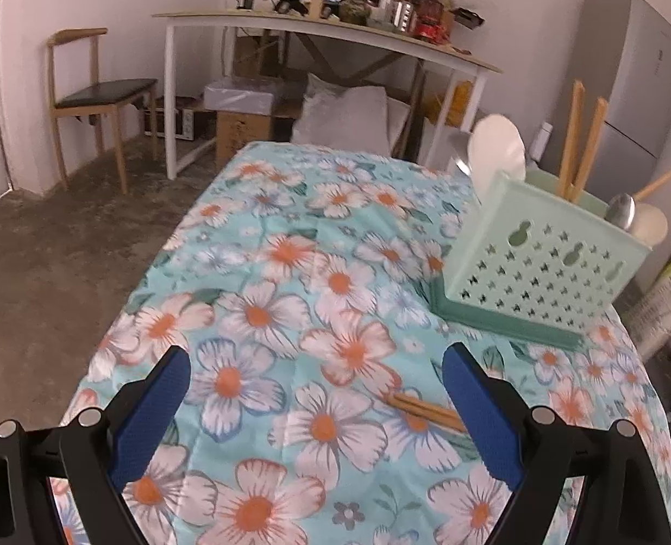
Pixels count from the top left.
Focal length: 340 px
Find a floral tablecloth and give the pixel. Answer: <272, 294>
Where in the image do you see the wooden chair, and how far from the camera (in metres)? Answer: <98, 98>, 0.897 meters
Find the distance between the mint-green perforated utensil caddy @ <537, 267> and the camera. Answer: 0.239 meters, roughly.
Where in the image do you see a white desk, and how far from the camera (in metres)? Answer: <315, 30>, 0.844 meters
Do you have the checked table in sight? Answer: No.
